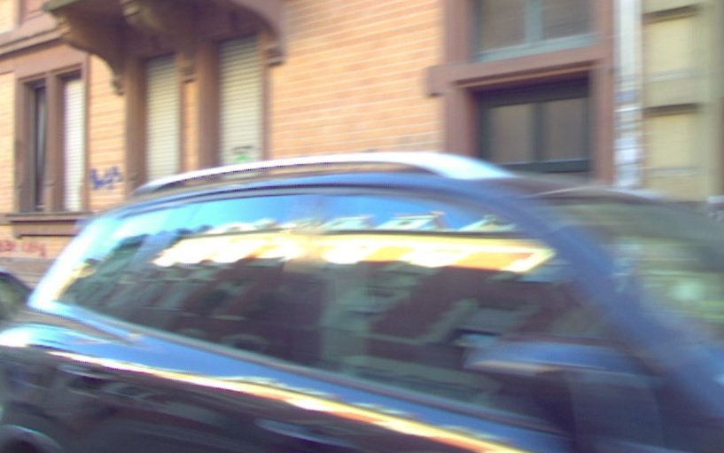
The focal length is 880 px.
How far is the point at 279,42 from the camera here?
9.00 m

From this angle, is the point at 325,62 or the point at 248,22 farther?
the point at 248,22

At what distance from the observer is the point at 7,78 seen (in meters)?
13.6

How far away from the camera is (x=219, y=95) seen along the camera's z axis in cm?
1010

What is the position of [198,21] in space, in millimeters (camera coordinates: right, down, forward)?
(-1818, -2235, 10113)

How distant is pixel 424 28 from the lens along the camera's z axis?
7677 mm

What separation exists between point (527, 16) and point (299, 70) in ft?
7.57

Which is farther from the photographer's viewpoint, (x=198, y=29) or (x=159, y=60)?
(x=159, y=60)

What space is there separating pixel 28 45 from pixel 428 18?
295 inches

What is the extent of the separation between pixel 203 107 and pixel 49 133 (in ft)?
15.3

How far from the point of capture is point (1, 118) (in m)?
13.8

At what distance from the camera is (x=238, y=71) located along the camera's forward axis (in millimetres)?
9843

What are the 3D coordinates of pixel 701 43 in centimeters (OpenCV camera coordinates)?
(234, -122, 589)

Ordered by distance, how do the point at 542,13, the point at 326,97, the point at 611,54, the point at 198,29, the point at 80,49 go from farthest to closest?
the point at 80,49 > the point at 198,29 > the point at 326,97 > the point at 542,13 > the point at 611,54

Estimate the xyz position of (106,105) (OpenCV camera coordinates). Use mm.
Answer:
(-3225, -1503, 11594)

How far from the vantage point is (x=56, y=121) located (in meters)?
12.7

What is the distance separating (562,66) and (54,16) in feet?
27.7

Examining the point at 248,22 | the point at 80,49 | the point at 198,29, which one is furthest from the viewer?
the point at 80,49

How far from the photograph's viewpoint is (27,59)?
1313cm

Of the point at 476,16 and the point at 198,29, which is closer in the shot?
the point at 476,16

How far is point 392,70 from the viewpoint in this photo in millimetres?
7947

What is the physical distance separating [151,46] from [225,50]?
1.19 metres

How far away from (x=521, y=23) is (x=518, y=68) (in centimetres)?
136
